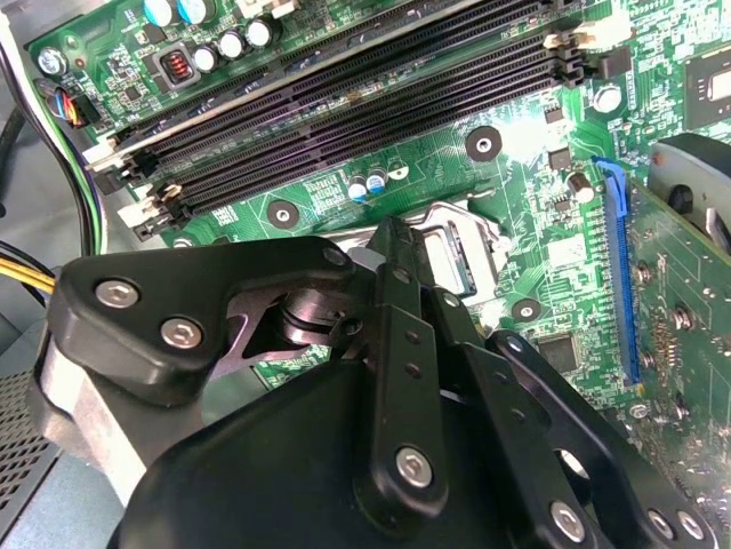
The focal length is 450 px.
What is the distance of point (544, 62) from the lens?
0.424 ft

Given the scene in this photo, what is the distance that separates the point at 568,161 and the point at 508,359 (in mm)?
76

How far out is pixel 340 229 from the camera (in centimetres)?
17.2

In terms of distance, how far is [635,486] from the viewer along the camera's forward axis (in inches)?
3.31

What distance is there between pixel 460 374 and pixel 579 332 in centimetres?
12.1

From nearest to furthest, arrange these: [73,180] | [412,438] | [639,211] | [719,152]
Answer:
[412,438] < [719,152] < [639,211] < [73,180]

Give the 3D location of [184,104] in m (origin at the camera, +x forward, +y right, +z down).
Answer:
(0.143, -0.057, -0.053)

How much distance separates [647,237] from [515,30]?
0.07 metres

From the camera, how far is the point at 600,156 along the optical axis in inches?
5.93

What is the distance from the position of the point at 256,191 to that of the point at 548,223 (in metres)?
0.11

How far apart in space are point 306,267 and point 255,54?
76 mm

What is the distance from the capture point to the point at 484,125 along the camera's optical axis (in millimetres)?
148

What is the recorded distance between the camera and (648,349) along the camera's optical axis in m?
0.17

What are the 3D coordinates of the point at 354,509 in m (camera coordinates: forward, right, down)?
(0.062, -0.001, 0.033)

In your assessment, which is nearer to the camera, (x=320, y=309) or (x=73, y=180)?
(x=320, y=309)

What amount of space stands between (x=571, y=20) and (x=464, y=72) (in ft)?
0.10

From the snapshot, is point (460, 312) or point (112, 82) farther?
point (112, 82)

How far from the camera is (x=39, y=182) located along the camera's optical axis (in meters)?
0.18

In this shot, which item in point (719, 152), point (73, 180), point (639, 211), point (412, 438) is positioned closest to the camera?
point (412, 438)

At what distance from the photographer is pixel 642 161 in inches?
5.95

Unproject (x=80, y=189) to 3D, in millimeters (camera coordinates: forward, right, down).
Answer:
(163, -103, -30)

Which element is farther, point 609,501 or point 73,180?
point 73,180

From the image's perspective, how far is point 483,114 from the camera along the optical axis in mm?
146
